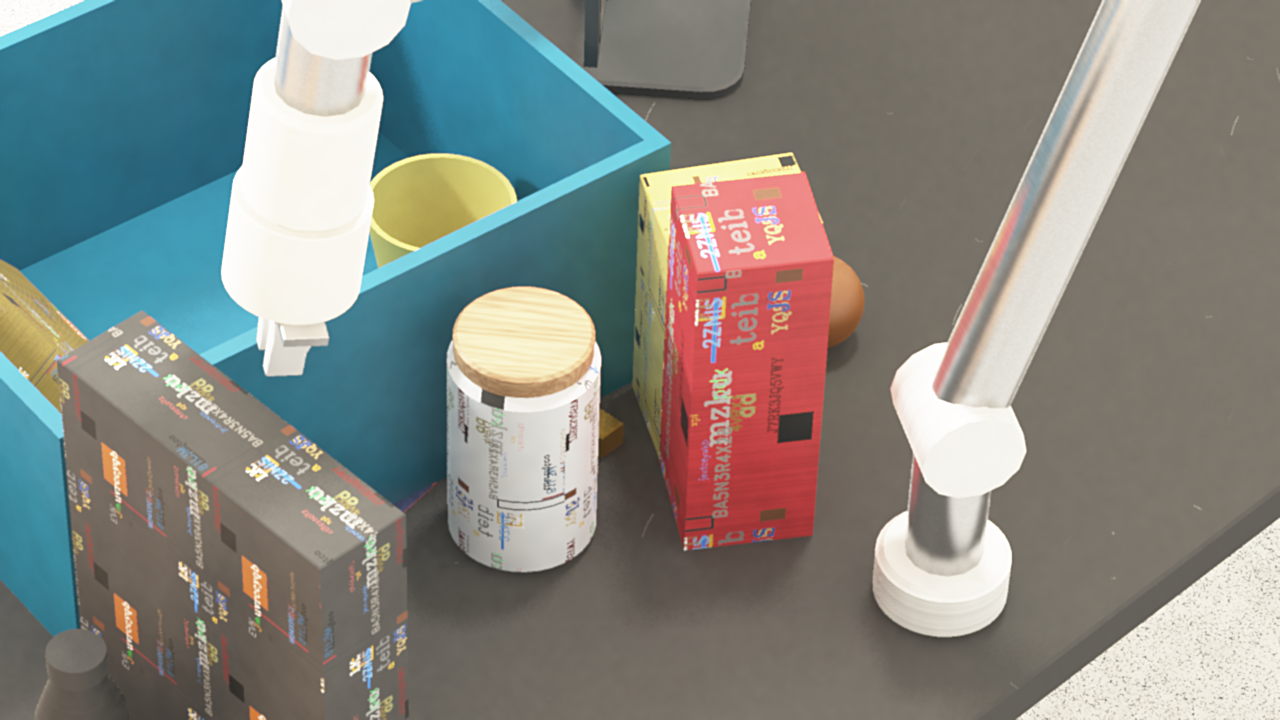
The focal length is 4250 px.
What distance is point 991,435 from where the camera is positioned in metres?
2.231

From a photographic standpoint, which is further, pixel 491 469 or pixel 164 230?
pixel 164 230

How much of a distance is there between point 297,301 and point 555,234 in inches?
12.85

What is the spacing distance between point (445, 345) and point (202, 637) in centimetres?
29.2

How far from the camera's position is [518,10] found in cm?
270.7

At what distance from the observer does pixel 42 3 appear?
151.80 inches

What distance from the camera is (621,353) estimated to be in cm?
244.8

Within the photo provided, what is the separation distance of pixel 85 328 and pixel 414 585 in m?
0.284

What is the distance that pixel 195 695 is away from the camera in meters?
2.149

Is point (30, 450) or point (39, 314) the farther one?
point (39, 314)

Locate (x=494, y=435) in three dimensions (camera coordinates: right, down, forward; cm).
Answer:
(-7.8, 4.0, 227.9)

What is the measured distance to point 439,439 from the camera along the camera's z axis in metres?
2.384

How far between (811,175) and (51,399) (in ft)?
1.743

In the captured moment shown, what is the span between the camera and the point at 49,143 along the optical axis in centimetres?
247.8

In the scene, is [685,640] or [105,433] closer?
[105,433]

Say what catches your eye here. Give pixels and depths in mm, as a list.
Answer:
- jar [522, 429]: 2272 mm

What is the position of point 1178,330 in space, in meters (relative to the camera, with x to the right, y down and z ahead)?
(0.319, -0.017, 2.516)

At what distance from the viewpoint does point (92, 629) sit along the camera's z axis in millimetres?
2204
